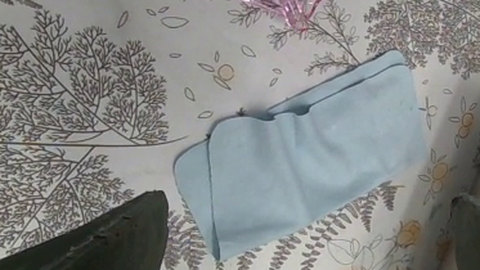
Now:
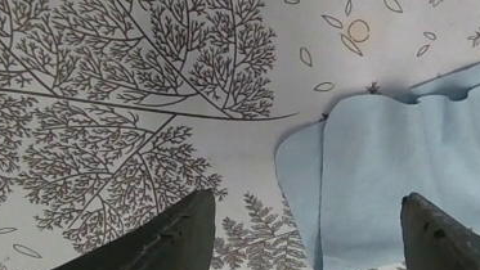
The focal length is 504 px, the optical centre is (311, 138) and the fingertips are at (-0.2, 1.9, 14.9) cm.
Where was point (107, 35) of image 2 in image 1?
[36, 91]
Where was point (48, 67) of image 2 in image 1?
out of view
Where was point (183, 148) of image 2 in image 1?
[102, 172]
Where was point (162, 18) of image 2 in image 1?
[79, 76]
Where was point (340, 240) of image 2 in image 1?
[231, 229]
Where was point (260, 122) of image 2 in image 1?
[160, 146]
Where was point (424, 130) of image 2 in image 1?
[281, 139]
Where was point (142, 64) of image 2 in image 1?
[65, 111]
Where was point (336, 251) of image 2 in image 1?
[229, 237]
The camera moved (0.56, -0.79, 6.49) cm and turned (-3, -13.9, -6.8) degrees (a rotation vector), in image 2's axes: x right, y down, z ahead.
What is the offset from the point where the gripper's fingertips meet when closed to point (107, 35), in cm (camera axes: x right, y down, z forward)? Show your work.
Match in image 1: (36, 91)
Lens distortion: small
Corrected for the turn = (36, 91) rotated by (3, 13.9, 6.8) degrees = (185, 47)
Disparity in x = 185 - 107 = 78 px
Pixels from centre = 185 - 311 = -126 px
Depth = (focal length × move right - pixels from centre × move ahead) / disparity = (504 × 0.56 - (-126) × 6.49) / 78 = (282.24 - (-817.74)) / 78 = 1099.98 / 78 = 14.1 cm
Right of the camera = (x - centre x) × depth / focal length = (107 - 311) × 14.1 / 504 = -5.7 cm
Down from the camera = (y - centre y) × depth / focal length = (35 - 138) × 14.1 / 504 = -2.9 cm
From the fingertips = (right, down, depth) - fingertips = (-5.7, -2.9, 14.1) - (-0.2, 1.9, 14.9) = (-5.5, -4.8, -0.8) cm
Would the fingertips close on that exact spot? no
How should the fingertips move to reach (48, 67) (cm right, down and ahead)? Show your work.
Match in image 1: out of view, so can't triangulate
Depth ≈ 14.6 cm
Right of the camera = (x - centre x) × depth / focal length = (48 - 311) × 14.6 / 504 = -7.6 cm
Down from the camera = (y - centre y) × depth / focal length = (67 - 138) × 14.6 / 504 = -2.1 cm
From the fingertips = (right, down, depth) - fingertips = (-7.6, -2.1, 14.6) - (-0.2, 1.9, 14.9) = (-7.4, -4.0, -0.3) cm
Would the fingertips close on that exact spot? no
